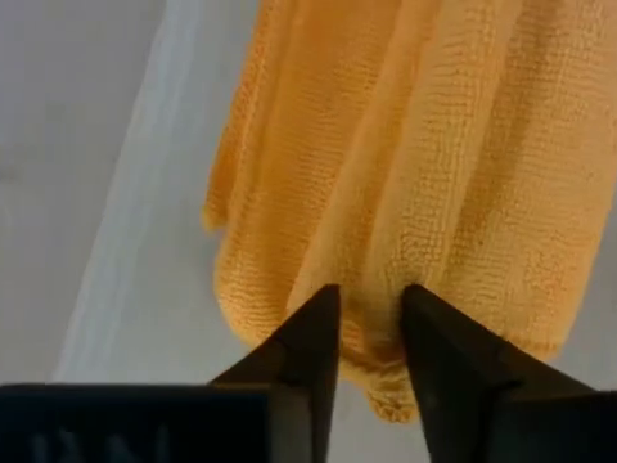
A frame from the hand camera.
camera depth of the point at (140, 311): 5.3 inches
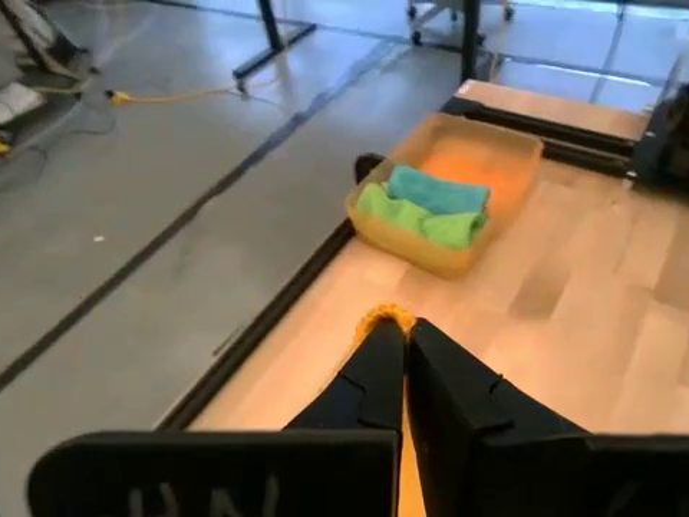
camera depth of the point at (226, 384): 21.5 inches
